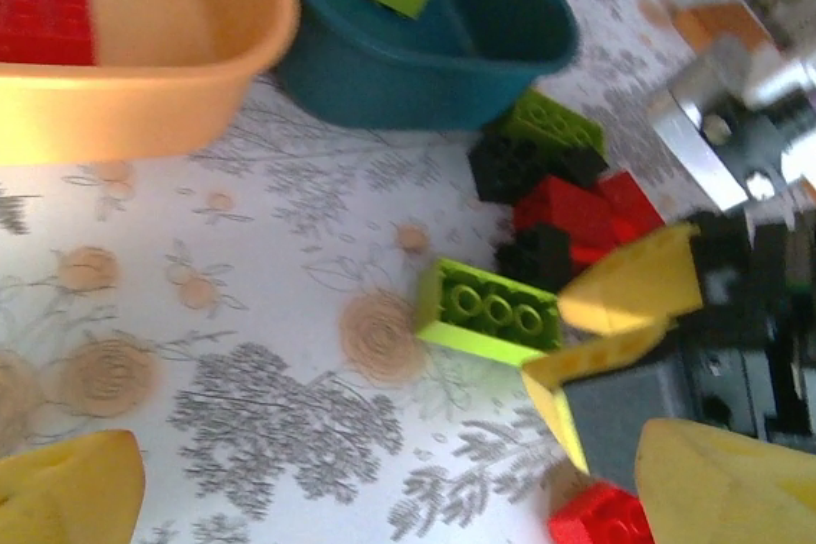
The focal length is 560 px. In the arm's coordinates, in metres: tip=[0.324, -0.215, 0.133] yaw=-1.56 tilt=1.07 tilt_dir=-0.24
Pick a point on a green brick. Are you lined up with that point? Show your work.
Green brick: pixel (474, 311)
Spot straight below the gripper: (240, 525)
Offset right in the image ≈ 0.084 m
Offset up in the image ≈ 0.083 m
Image right, in the arm's axes = (cos(yaw), sin(yaw)) = (cos(-1.56), sin(-1.56)) = (0.011, -1.000)
Image up, in the arm's axes = (-sin(yaw), cos(yaw)) = (1.000, 0.011)
Move = offset right × image right + offset up × image up = 0.084 × (0.011, -1.000) + 0.083 × (1.000, 0.011) = (0.084, -0.083) m
Goal = tip + move = (0.324, -0.215) + (0.084, -0.083) = (0.408, -0.298) m
Distance to move = √(0.084² + (-0.083)²) = 0.118 m
Lined up (within 0.02 m)? 0.118 ≥ 0.02, so no
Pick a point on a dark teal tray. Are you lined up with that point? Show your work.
Dark teal tray: pixel (364, 66)
Spot straight below the gripper: (240, 525)
Offset right in the image ≈ 0.018 m
Offset up in the image ≈ 0.166 m
Image right, in the arm's axes = (cos(yaw), sin(yaw)) = (cos(-1.56), sin(-1.56)) = (0.011, -1.000)
Image up, in the arm's axes = (-sin(yaw), cos(yaw)) = (1.000, 0.011)
Move = offset right × image right + offset up × image up = 0.018 × (0.011, -1.000) + 0.166 × (1.000, 0.011) = (0.166, -0.016) m
Goal = tip + move = (0.324, -0.215) + (0.166, -0.016) = (0.490, -0.231) m
Distance to move = √(0.166² + (-0.016)²) = 0.167 m
Lined up (within 0.02 m)? 0.167 ≥ 0.02, so no
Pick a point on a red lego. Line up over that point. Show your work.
Red lego: pixel (600, 534)
Spot straight below the gripper: (240, 525)
Offset right in the image ≈ 0.133 m
Offset up in the image ≈ 0.000 m
Image right, in the arm's axes = (cos(yaw), sin(yaw)) = (cos(-1.56), sin(-1.56)) = (0.011, -1.000)
Image up, in the arm's axes = (-sin(yaw), cos(yaw)) = (1.000, 0.011)
Move = offset right × image right + offset up × image up = 0.133 × (0.011, -1.000) + 0.000 × (1.000, 0.011) = (0.001, -0.133) m
Goal = tip + move = (0.324, -0.215) + (0.001, -0.133) = (0.325, -0.348) m
Distance to move = √(0.001² + (-0.133)²) = 0.133 m
Already lined up (within 0.02 m)? 0.133 ≥ 0.02, so no
